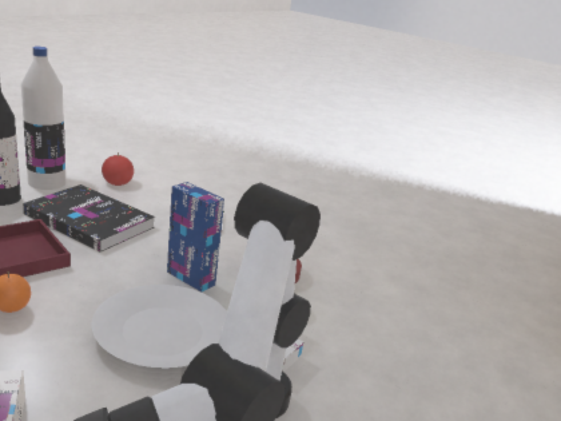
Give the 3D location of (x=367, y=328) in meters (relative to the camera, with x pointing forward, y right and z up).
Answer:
(1.003, 0.152, -0.204)

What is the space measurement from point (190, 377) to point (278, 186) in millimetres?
1054

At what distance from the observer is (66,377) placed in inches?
30.74

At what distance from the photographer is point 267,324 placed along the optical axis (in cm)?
56.0

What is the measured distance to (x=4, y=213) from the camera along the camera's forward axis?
3.915 feet

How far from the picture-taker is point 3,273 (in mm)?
961

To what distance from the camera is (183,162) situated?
1611mm

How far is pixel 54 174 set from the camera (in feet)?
4.33

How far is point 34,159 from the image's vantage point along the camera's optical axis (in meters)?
1.29

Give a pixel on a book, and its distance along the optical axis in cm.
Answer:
[90, 217], 117.6 cm

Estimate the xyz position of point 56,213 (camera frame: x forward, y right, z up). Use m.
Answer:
(1.171, -0.463, -0.005)

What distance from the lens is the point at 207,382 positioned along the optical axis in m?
0.51
